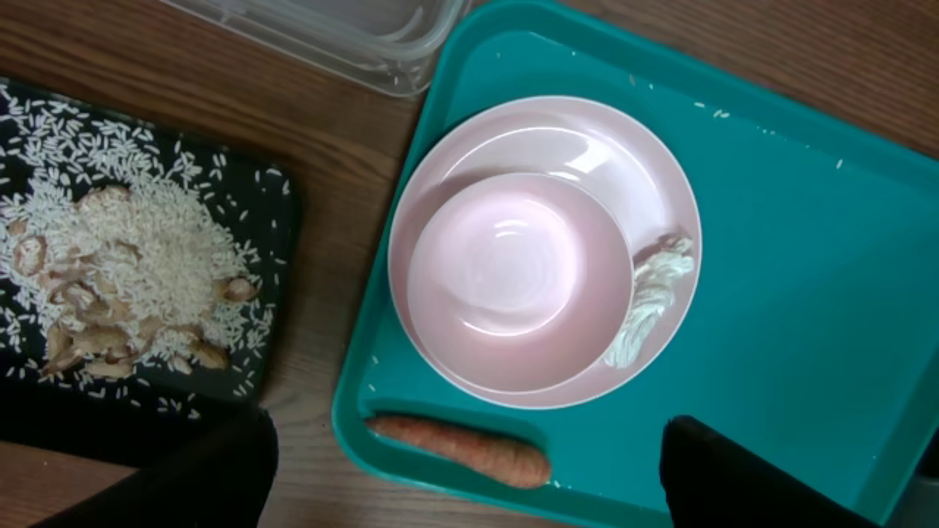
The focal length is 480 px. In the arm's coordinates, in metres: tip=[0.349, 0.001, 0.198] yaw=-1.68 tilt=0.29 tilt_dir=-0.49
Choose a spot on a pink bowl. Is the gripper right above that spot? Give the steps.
Pink bowl: pixel (520, 273)
Spot straight below the gripper: (433, 262)
Gap right in the image: about 0.052 m
Gap up in the image: about -0.008 m
Image right, in the arm's axes = (cos(yaw), sin(yaw)) = (cos(-1.68), sin(-1.68)) = (-0.109, -0.994)
Image up, in the arm's axes = (-sin(yaw), cos(yaw)) = (0.994, -0.109)
Move = gap right * image right + gap up * image up = 0.052 * (-0.109, -0.994) + (-0.008) * (0.994, -0.109) = (-0.014, -0.051) m
Target = tip + move = (0.349, 0.001) + (-0.014, -0.051) = (0.335, -0.050) m
Length of the move = sqrt((-0.014)^2 + (-0.051)^2) = 0.053 m
Lined up (within 0.02 m)? 0.053 >= 0.02, so no
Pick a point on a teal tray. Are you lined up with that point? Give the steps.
Teal tray: pixel (797, 364)
Spot straight below the gripper: (433, 262)
Gap right in the image: about 0.254 m
Gap up in the image: about -0.078 m
Image right, in the arm's axes = (cos(yaw), sin(yaw)) = (cos(-1.68), sin(-1.68)) = (-0.109, -0.994)
Image up, in the arm's axes = (-sin(yaw), cos(yaw)) = (0.994, -0.109)
Move = gap right * image right + gap up * image up = 0.254 * (-0.109, -0.994) + (-0.078) * (0.994, -0.109) = (-0.105, -0.244) m
Target = tip + move = (0.349, 0.001) + (-0.105, -0.244) = (0.244, -0.243) m
Length of the move = sqrt((-0.105)^2 + (-0.244)^2) = 0.266 m
Lined up (within 0.02 m)? 0.266 >= 0.02, so no
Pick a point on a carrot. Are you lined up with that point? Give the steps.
Carrot: pixel (501, 456)
Spot straight below the gripper: (433, 262)
Gap right in the image: about 0.041 m
Gap up in the image: about -0.125 m
Image right, in the arm's axes = (cos(yaw), sin(yaw)) = (cos(-1.68), sin(-1.68)) = (-0.109, -0.994)
Image up, in the arm's axes = (-sin(yaw), cos(yaw)) = (0.994, -0.109)
Move = gap right * image right + gap up * image up = 0.041 * (-0.109, -0.994) + (-0.125) * (0.994, -0.109) = (-0.129, -0.027) m
Target = tip + move = (0.349, 0.001) + (-0.129, -0.027) = (0.220, -0.026) m
Length of the move = sqrt((-0.129)^2 + (-0.027)^2) = 0.132 m
Lined up (within 0.02 m)? 0.132 >= 0.02, so no
